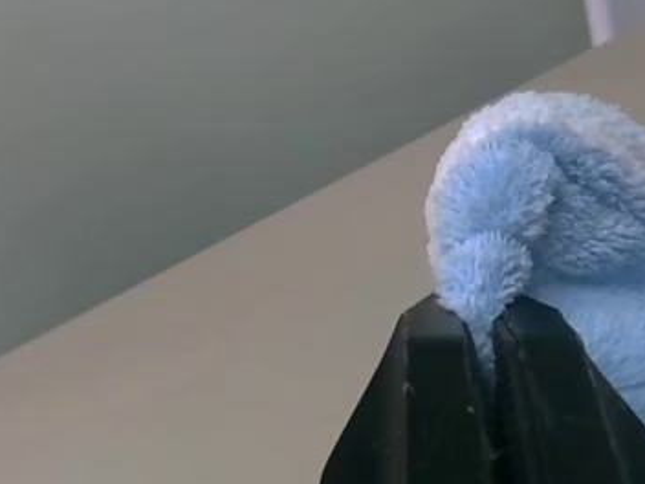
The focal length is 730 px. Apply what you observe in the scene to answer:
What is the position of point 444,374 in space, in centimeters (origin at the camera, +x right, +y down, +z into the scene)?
(1.2, 1.3, 7.2)

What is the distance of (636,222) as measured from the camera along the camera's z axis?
92 mm

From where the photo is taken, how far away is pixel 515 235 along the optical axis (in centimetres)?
8.7

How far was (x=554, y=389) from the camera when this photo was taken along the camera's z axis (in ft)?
0.23

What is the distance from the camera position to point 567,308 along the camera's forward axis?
94 mm

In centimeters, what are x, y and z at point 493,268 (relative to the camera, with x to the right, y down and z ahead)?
(2.0, 0.3, 8.4)

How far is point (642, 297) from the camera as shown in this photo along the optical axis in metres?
0.10

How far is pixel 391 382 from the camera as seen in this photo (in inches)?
2.85

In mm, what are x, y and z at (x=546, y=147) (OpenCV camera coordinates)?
(28, -12, 87)

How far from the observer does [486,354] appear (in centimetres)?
8.1

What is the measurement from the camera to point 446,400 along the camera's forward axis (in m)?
0.07

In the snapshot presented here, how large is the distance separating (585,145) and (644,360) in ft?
0.10

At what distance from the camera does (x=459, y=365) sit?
0.07 metres
